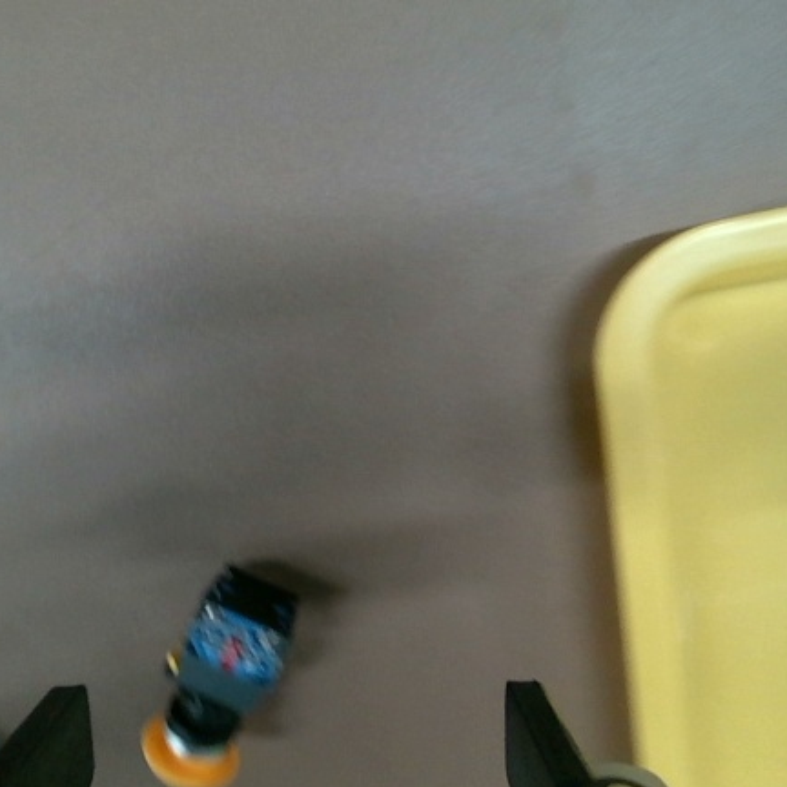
(1) Compared with the jaws, is the orange-yellow cap at 219,678 on the left or the right?
Solution: left
(2) What is the depth gap between the gripper fingertips and the orange-yellow cap at 219,678, along the approach direction only? Use centimetres.
Solution: 9.2
